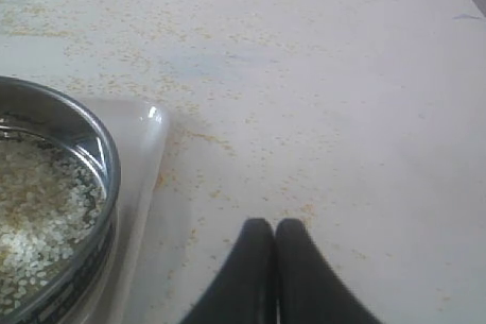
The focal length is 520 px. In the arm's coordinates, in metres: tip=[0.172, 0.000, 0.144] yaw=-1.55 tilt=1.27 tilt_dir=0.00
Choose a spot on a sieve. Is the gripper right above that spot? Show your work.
Sieve: pixel (101, 154)
Going straight down, the gripper lands: below the picture
Error right in the picture ≈ -0.087 m
Error up in the picture ≈ 0.160 m
Picture right, in the arm's axes = (cos(yaw), sin(yaw)) = (cos(-1.55), sin(-1.55)) = (0.021, -1.000)
Picture up, in the arm's axes = (-sin(yaw), cos(yaw)) = (1.000, 0.021)
Move = error right · picture right + error up · picture up = -0.087 · (0.021, -1.000) + 0.160 · (1.000, 0.021) = (0.158, 0.090) m
Target = tip + move = (0.172, 0.000) + (0.158, 0.090) = (0.330, 0.090) m
Length of the move = √(0.158² + 0.090²) = 0.182 m
Lined up (within 0.02 m)? 0.182 ≥ 0.02, so no
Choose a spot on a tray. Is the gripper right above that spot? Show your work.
Tray: pixel (143, 175)
Going straight down, the gripper lands: below the picture
Error right in the picture ≈ -0.067 m
Error up in the picture ≈ 0.180 m
Picture right, in the arm's axes = (cos(yaw), sin(yaw)) = (cos(-1.55), sin(-1.55)) = (0.021, -1.000)
Picture up, in the arm's axes = (-sin(yaw), cos(yaw)) = (1.000, 0.021)
Move = error right · picture right + error up · picture up = -0.067 · (0.021, -1.000) + 0.180 · (1.000, 0.021) = (0.179, 0.071) m
Target = tip + move = (0.172, 0.000) + (0.179, 0.071) = (0.351, 0.071) m
Length of the move = √(0.179² + 0.071²) = 0.193 m
Lined up (within 0.02 m)? 0.193 ≥ 0.02, so no
